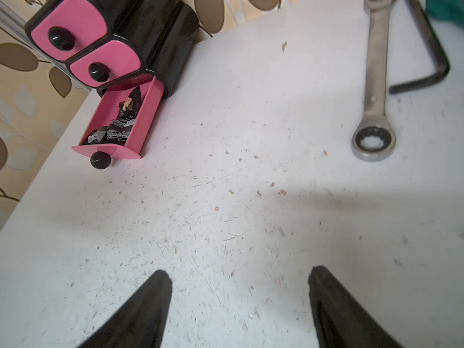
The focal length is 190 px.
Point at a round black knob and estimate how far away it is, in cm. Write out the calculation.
Location: (62, 39)
Edges: (53, 46), (68, 31)
Size in pixels = √((68 − 53)² + (46 − 31)²) = 21 px
Physical size ≈ 3.2 cm
Distance from the camera = focal length × physical size ÷ size in pixels = 190 × 3.2 ÷ 21 = 29.0 cm
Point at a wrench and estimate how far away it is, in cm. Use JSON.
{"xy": [373, 139], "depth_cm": 18.3}
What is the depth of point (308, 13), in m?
0.31
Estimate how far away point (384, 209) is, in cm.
15.7
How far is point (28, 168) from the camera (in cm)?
58.4
